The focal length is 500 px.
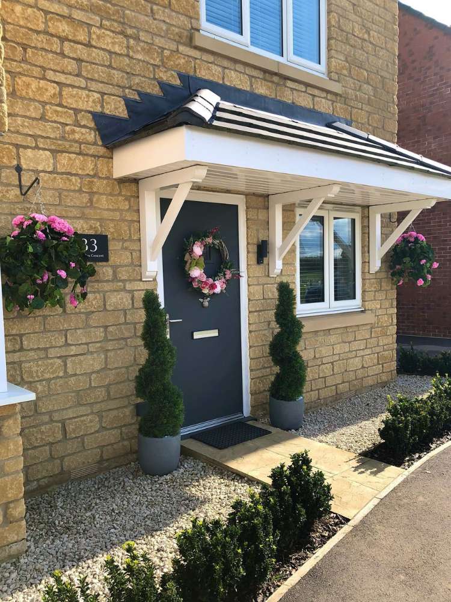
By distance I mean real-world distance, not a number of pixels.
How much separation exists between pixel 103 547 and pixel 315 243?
4.82 m

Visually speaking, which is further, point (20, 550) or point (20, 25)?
point (20, 25)

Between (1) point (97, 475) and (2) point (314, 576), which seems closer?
(2) point (314, 576)

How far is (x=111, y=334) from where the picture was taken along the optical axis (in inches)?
180

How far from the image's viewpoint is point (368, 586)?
2.90m

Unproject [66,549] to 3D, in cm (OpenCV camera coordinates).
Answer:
(-107, 167, 335)

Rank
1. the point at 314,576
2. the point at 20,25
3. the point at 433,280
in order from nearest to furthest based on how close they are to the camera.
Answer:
the point at 314,576 → the point at 20,25 → the point at 433,280

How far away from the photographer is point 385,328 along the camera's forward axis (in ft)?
25.9

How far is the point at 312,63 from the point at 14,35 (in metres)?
3.94

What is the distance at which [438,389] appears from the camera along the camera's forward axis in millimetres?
5996

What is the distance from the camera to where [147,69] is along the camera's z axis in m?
4.72

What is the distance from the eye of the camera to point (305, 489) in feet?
11.7

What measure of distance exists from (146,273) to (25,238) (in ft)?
4.33

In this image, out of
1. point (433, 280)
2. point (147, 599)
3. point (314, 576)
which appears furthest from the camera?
point (433, 280)

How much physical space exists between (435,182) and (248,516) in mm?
5018

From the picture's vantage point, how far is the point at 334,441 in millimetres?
5391

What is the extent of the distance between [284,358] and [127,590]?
352cm

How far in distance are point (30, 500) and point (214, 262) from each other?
9.54 feet

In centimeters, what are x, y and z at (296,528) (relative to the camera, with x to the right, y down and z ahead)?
(47, 151, 331)

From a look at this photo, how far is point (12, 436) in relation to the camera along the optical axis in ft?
10.3

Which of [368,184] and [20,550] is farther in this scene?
[368,184]

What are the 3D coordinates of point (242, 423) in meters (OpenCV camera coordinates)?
(0.19, 1.40, 5.68)

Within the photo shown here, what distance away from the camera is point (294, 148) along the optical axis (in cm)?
451
